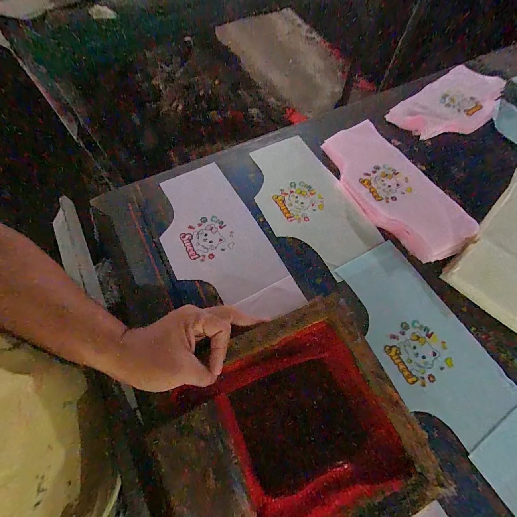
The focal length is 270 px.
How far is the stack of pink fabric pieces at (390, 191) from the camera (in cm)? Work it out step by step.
Opposite edges: (332, 136), (457, 253)
Actual size ≈ 30.5 cm
Apparent size = √((457 − 332)² + (253 − 136)²) = 171 px
Distance = focal length × actual size / apparent size = 270 × 30.5 / 171 = 48.2 cm
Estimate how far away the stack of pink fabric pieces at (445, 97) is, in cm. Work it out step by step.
Opposite edges: (413, 134), (502, 78)
Actual size ≈ 23.1 cm
Apparent size = √((502 − 413)² + (134 − 78)²) = 105 px
Distance = focal length × actual size / apparent size = 270 × 23.1 / 105 = 59.4 cm
